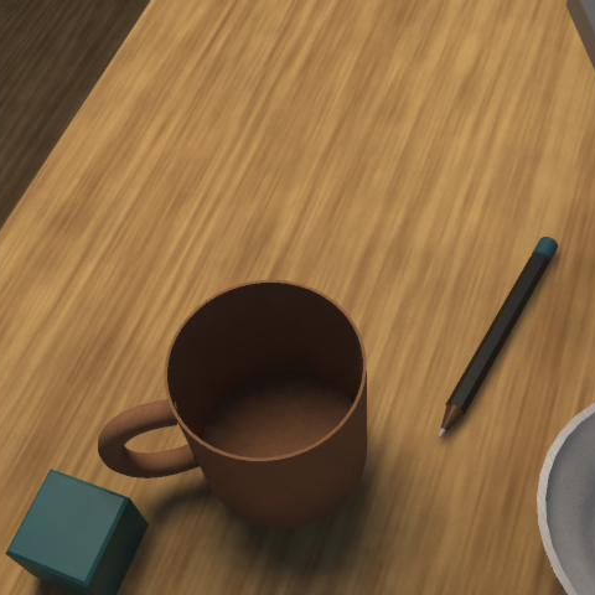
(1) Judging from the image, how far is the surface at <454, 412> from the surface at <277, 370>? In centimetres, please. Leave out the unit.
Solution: 7.8
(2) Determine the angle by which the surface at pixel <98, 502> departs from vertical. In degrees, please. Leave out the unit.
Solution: 90
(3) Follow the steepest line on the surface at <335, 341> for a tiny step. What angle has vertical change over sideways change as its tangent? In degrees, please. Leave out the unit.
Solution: 90
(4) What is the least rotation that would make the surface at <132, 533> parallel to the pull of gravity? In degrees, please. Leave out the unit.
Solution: 0
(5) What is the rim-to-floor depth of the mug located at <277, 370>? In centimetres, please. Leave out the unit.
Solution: 6.9
